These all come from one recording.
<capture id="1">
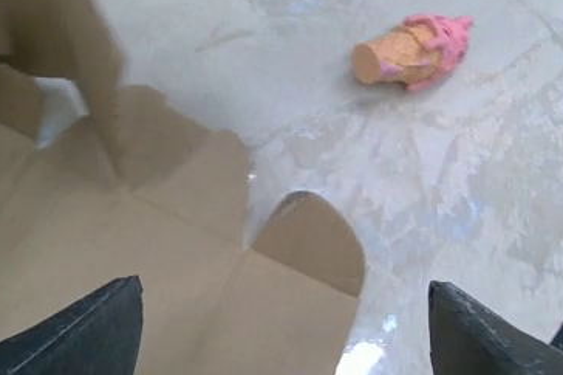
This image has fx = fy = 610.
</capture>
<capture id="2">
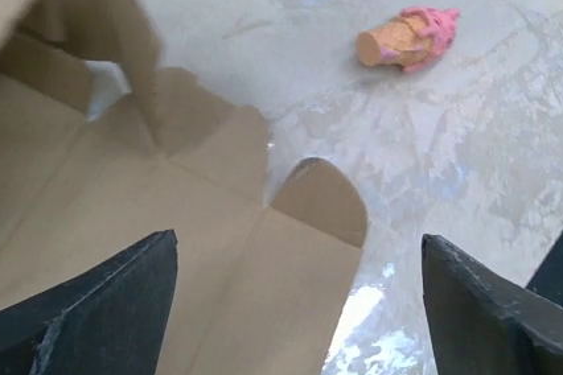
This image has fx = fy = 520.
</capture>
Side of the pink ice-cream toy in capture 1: right.
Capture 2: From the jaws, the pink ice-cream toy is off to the right as seen in the photo.
